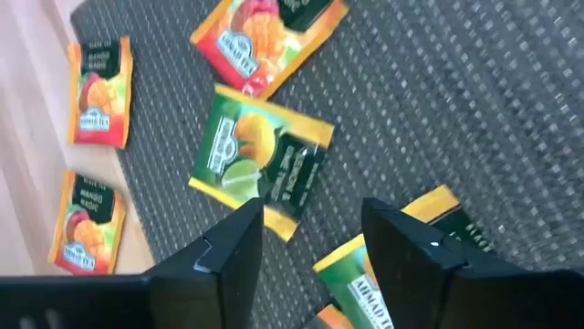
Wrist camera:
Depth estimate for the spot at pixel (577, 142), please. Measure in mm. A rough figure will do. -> 121 millimetres.
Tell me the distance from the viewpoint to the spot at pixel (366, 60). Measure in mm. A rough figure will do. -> 152 millimetres.
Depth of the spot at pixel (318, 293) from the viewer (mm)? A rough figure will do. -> 158 millimetres.
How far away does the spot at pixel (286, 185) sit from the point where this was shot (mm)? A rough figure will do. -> 162 millimetres.
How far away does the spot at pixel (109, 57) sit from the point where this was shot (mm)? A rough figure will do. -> 211 millimetres.
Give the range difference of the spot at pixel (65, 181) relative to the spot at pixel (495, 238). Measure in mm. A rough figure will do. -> 99 millimetres.
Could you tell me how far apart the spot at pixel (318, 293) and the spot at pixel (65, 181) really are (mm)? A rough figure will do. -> 211 millimetres.
